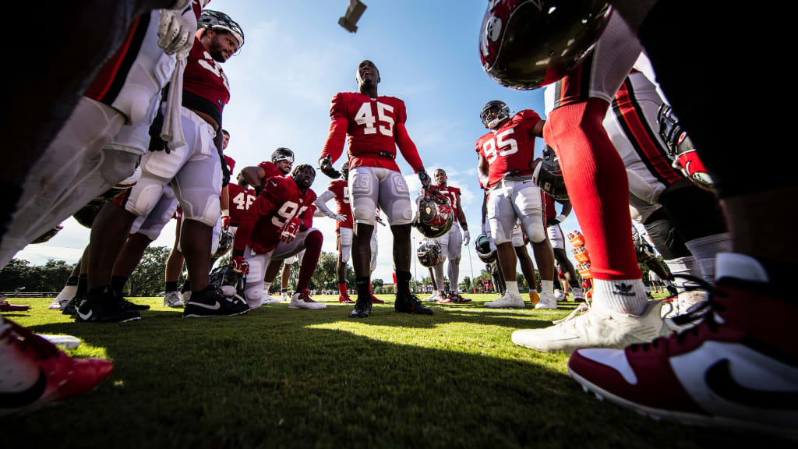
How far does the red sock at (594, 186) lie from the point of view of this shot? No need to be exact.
around 81 centimeters

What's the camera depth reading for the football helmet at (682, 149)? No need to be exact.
around 97 centimeters

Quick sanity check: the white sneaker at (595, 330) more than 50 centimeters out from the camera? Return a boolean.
true

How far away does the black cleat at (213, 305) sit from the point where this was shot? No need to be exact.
around 156 centimeters

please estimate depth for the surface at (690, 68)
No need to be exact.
around 50 centimeters

